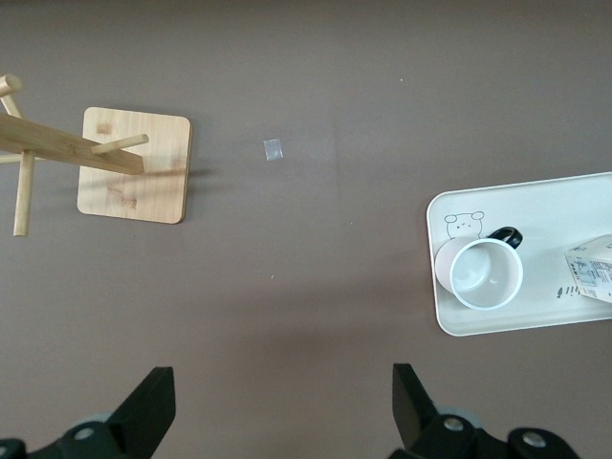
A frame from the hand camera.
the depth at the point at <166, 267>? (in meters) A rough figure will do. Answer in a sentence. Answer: The picture puts the point at <166, 267> at a depth of 0.57 metres.
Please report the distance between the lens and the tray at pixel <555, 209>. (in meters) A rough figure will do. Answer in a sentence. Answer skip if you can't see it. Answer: Seen from the camera, the tray at pixel <555, 209> lies at a depth of 0.55 metres.
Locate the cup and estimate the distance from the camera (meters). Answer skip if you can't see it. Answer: <481, 273>, 0.56 metres
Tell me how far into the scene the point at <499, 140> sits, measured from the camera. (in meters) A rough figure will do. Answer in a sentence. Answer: The range from the camera to the point at <499, 140> is 0.55 metres.
